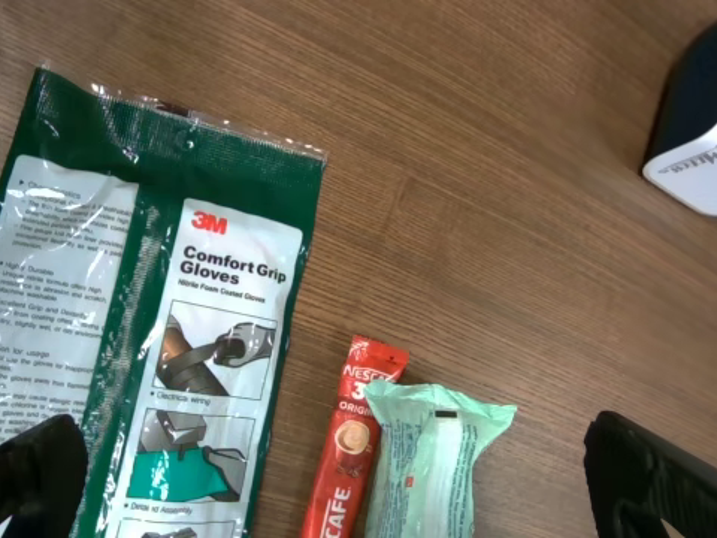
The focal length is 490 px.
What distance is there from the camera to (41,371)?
19.2 centimetres

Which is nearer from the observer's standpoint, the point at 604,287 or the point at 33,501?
the point at 33,501

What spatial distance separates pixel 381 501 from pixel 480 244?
0.153 meters

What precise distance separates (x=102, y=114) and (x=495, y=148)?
217 millimetres

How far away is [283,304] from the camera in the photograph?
236 millimetres

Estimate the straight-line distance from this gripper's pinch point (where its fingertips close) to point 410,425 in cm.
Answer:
14.5

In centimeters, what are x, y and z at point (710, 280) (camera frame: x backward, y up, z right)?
(-36.7, -0.8, 26.1)

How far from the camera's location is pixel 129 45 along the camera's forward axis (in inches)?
8.81

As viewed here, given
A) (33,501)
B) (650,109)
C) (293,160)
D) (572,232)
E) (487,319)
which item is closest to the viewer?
(33,501)

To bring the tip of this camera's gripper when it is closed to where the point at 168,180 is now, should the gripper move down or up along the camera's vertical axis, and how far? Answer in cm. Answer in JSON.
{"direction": "up", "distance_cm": 7.5}

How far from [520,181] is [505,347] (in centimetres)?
10.3

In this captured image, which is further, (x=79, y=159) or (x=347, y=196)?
(x=347, y=196)

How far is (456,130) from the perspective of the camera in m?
0.290

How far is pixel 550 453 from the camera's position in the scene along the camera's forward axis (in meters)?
0.304

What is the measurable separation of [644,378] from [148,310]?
0.320 metres

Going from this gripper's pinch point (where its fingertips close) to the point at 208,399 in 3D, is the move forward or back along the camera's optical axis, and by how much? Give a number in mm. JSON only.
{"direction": "forward", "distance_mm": 120}

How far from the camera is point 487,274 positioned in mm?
293

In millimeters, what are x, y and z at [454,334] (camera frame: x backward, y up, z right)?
(-283, -38, 55)

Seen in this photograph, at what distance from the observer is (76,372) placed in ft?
0.644

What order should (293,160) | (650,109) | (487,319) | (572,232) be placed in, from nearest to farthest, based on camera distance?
(293,160) < (487,319) < (572,232) < (650,109)

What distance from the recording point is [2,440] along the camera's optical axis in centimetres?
18.6

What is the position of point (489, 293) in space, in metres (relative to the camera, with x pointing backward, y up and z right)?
(-0.293, -0.015, 0.078)

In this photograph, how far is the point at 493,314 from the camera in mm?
294

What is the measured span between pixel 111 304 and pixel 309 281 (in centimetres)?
9.4

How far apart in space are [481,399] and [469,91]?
18.4 centimetres

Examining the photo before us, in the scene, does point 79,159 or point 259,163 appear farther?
point 259,163

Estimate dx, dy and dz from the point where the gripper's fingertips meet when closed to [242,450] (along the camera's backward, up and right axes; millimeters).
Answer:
(-128, -50, -49)
